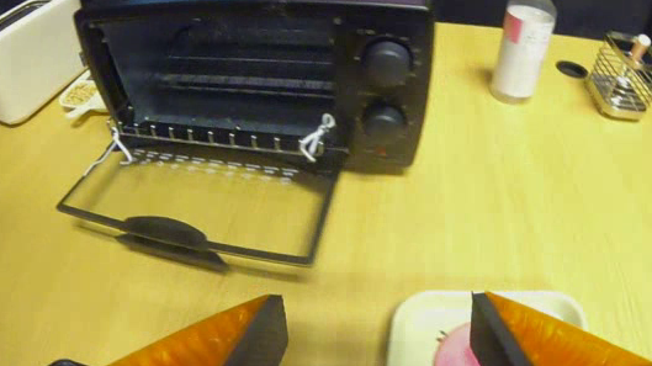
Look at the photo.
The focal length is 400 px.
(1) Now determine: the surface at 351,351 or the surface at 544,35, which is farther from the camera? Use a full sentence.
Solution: Comparing the surface at 544,35 and the surface at 351,351, the more distant object is the surface at 544,35.
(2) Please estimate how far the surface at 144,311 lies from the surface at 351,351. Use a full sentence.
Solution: The direct distance between the surface at 144,311 and the surface at 351,351 works out to 173 mm.
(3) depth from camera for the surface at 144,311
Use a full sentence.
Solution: The surface at 144,311 is at a depth of 302 mm.
